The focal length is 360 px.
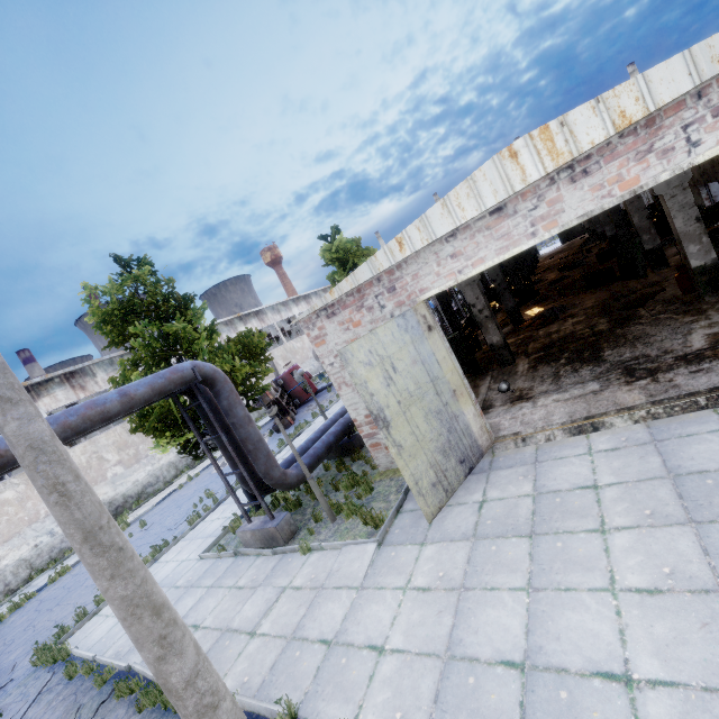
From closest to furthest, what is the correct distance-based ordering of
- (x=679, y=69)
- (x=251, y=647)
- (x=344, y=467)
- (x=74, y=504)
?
(x=74, y=504)
(x=679, y=69)
(x=251, y=647)
(x=344, y=467)

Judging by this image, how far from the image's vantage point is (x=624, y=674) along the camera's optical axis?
3.57 metres

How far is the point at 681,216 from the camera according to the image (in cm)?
992

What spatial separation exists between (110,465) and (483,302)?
25.0 metres

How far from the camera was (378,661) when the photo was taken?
501 centimetres

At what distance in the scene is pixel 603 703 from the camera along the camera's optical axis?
3.44 m

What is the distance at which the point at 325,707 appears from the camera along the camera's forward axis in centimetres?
477

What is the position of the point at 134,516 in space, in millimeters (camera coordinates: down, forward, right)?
(9420, 21609, -13540)

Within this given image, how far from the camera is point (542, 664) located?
13.1ft

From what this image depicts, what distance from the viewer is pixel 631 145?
5.89m

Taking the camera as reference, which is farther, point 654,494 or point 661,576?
point 654,494

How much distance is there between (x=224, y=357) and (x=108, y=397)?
4627 mm

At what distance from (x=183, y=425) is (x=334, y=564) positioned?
6405 millimetres

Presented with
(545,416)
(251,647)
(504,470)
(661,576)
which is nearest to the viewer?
(661,576)

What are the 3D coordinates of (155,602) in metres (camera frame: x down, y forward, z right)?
(2.81, 4.16, -2.36)

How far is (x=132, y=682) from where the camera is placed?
6.84 m

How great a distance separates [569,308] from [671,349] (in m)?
8.55

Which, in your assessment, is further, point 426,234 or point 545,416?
point 545,416

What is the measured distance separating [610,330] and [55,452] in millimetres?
14050

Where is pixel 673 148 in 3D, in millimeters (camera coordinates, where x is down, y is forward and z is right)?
(-3335, 5691, 4971)

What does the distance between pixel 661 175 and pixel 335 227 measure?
1869cm

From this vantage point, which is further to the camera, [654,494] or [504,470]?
[504,470]

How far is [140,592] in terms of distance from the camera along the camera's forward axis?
4082mm
